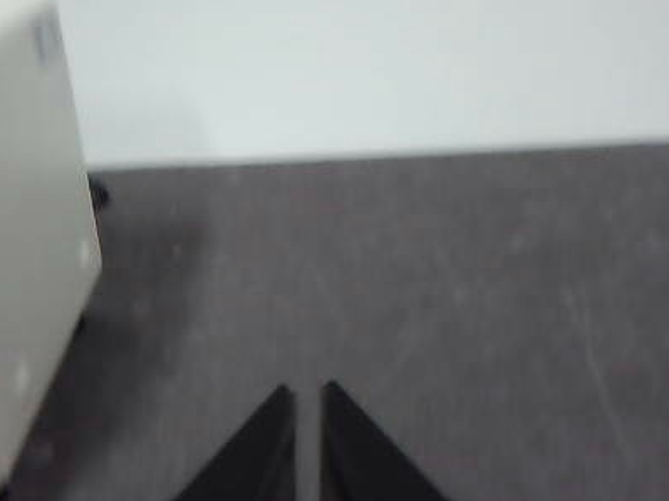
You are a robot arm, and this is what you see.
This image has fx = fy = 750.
> How far does the dark grey table located at <507, 310> lie from the point of view of this shot in cm? Number only.
48.9
> Does the camera see pixel <423, 320> from a shorter distance than pixel <61, 185>? Write 1 for yes and 0 for no.
0
> How far does the camera sit from pixel <316, 349> in cm? Number only.
45.0
> Give an estimate of the distance between pixel <316, 349> and the dark grey table located at <507, 310>. Use cm. Number only.
12.9
> What's the length of the vector from pixel <61, 185> to pixel <654, 354> in cm? Number only.
34.2
